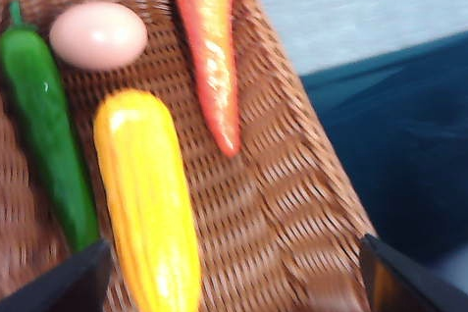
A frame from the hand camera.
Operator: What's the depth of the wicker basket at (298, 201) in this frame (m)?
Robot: About 0.283 m.
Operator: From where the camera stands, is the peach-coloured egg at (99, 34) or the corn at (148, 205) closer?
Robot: The corn.
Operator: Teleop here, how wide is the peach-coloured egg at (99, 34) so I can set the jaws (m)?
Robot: About 0.043 m.
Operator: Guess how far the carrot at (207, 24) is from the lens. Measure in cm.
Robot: About 28.7 cm.
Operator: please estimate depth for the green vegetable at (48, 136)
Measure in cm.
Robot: About 25.9 cm.
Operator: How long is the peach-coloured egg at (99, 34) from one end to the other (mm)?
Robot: About 61 mm.
